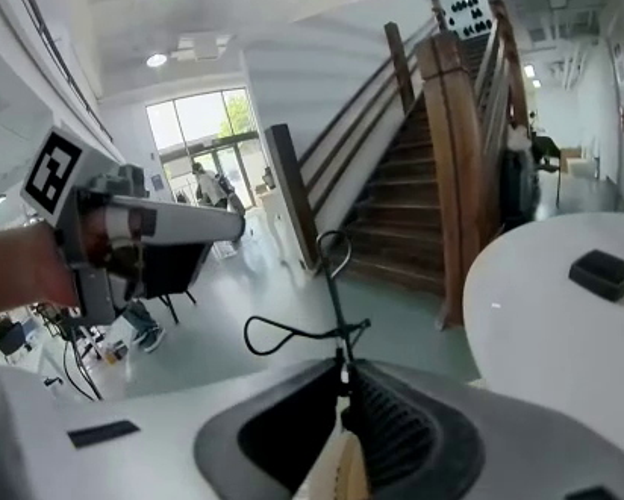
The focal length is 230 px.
Prompt: What's the as-the-crow-flies distance from pixel (470, 317) to pixel (388, 193)? [meters] Return JSON.
Response: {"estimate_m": 2.03}

Prompt: Length of the straight line joining pixel (243, 281) and pixel (371, 203)? [meters] Return JSON.
Response: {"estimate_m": 1.62}

Prompt: Is it the case that pixel (288, 220) lies farther from the camera than pixel (243, 281)? Return JSON.
Response: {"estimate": false}

Prompt: Give the 3D distance separating pixel (288, 220) and pixel (185, 300). [meters] Return JSON.
Response: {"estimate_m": 1.51}

